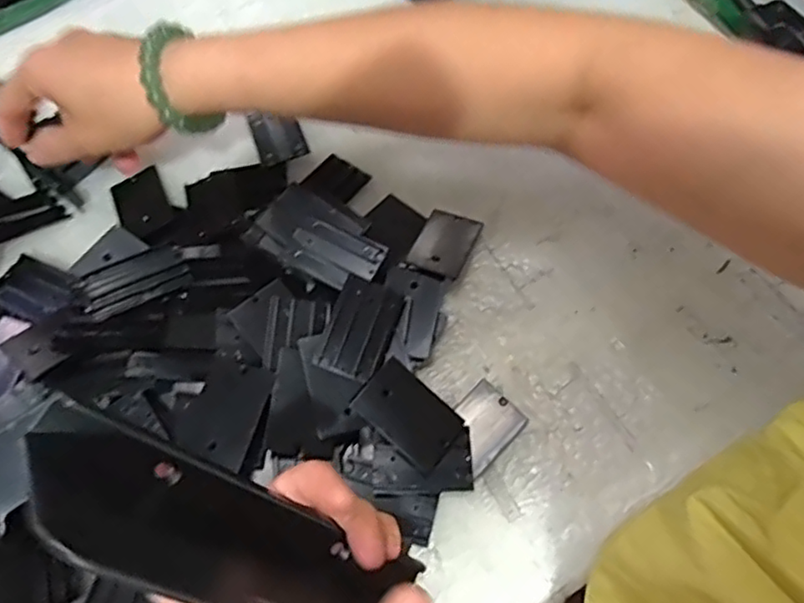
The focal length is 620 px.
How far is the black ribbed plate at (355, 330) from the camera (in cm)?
35.4
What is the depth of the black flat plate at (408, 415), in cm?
34.5
